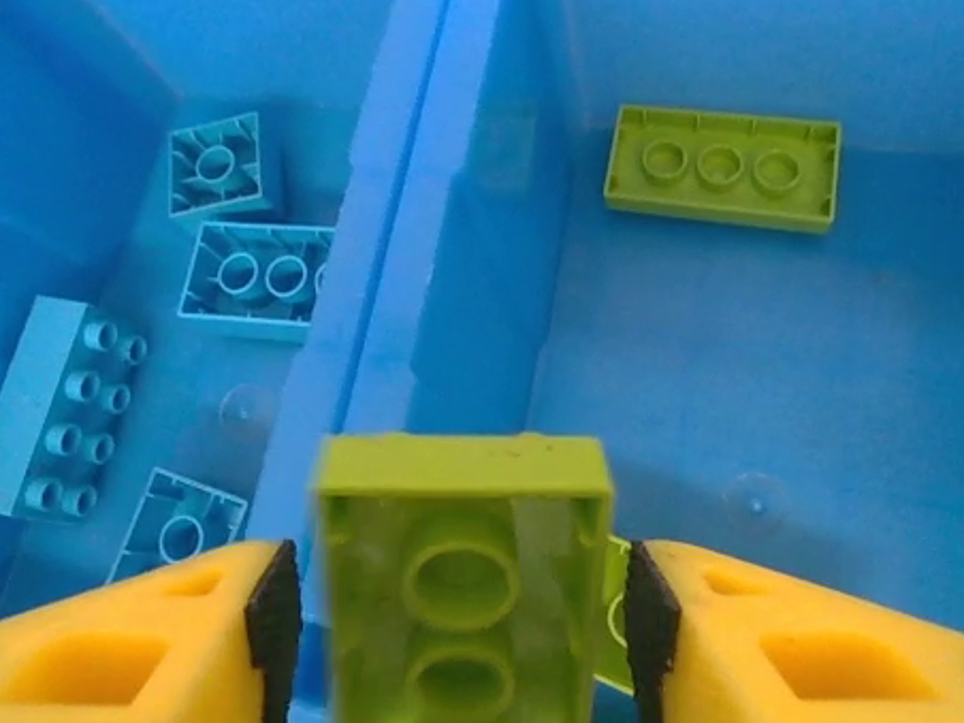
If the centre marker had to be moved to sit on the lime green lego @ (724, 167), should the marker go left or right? right
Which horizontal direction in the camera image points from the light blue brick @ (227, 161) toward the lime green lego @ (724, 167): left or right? right
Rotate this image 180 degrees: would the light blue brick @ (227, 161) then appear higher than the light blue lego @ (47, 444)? no
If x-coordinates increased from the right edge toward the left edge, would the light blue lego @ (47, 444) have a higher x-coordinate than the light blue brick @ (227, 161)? yes
